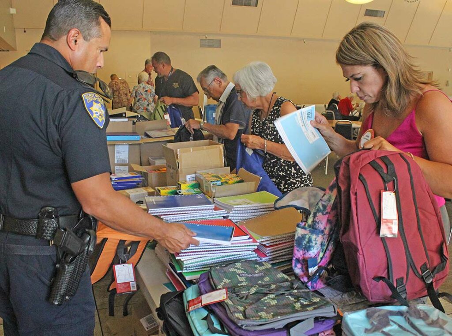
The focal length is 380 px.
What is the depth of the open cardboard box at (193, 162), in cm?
228.1
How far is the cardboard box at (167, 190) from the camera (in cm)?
200.4
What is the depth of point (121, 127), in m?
3.48
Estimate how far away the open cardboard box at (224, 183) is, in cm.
186.8
